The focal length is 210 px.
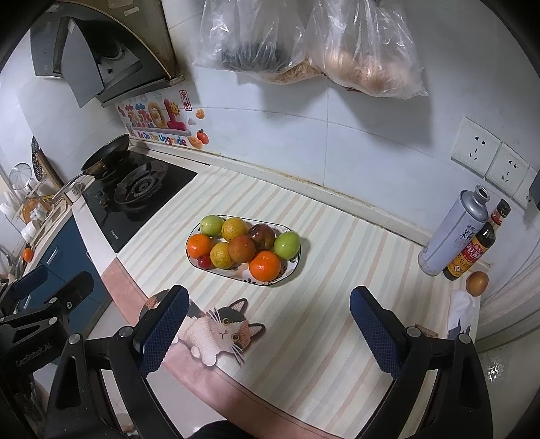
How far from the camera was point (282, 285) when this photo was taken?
43.5 centimetres

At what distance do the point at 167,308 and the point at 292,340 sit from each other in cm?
33.6

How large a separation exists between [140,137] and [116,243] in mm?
737

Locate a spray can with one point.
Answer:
[454, 230]

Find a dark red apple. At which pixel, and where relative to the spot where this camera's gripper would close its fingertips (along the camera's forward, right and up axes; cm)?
(262, 234), offset (31.0, -1.4, 2.8)

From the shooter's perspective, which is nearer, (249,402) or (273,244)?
(249,402)

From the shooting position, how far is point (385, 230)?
485mm

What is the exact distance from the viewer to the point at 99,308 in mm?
1141

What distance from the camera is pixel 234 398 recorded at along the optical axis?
0.30 metres

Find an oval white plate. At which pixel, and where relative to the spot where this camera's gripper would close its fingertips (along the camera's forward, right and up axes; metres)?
(290, 270), offset (0.298, 0.044, -0.048)

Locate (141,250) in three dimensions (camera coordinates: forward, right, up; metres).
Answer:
(0.534, -0.374, -0.061)

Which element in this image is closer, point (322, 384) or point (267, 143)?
point (322, 384)

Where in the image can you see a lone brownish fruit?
[477, 283]

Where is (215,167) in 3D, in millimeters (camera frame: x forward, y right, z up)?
(722, -193, 227)

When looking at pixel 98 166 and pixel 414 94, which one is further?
pixel 98 166

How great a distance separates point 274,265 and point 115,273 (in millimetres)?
479

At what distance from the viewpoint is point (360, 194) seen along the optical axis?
1.585 ft

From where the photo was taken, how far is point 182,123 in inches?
25.92

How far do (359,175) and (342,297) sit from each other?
0.905ft

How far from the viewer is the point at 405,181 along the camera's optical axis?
1.227ft

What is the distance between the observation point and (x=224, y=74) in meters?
0.41
